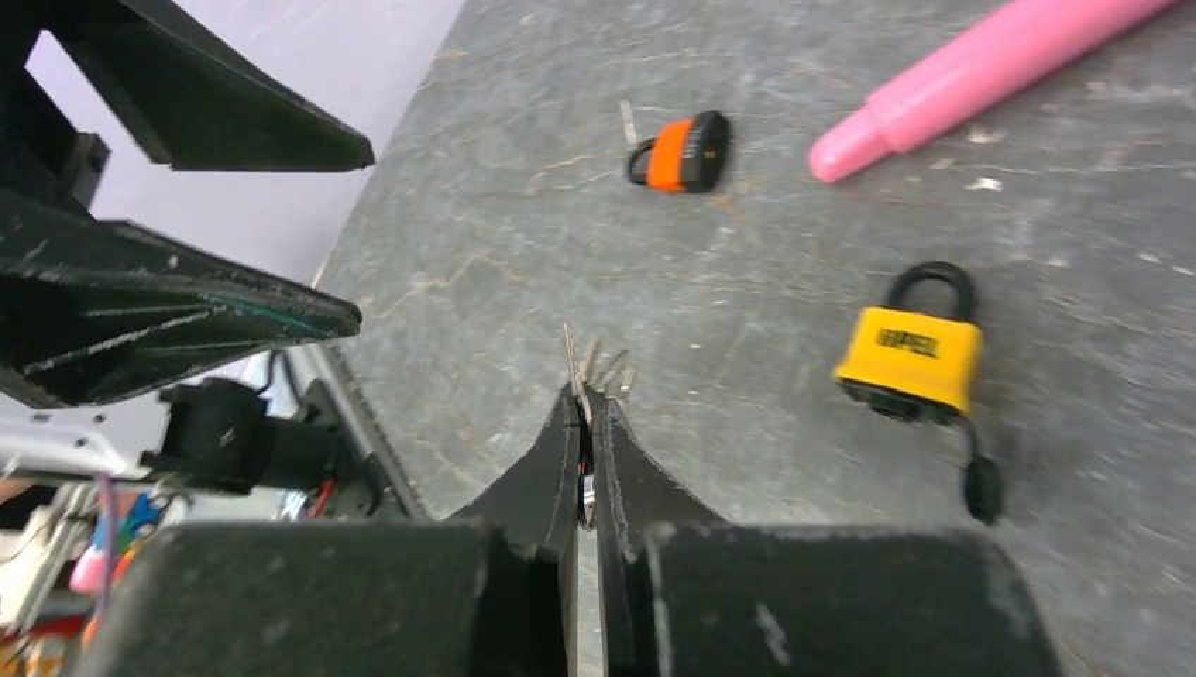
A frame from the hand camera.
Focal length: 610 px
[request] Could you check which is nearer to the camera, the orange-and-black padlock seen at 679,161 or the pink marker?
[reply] Of the pink marker and the orange-and-black padlock seen at 679,161, the one nearer the lens is the pink marker.
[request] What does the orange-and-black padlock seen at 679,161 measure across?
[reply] The breadth of the orange-and-black padlock seen at 679,161 is about 43 millimeters.
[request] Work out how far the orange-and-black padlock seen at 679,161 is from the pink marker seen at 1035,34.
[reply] The straight-line distance between the orange-and-black padlock seen at 679,161 and the pink marker seen at 1035,34 is 172 millimeters.
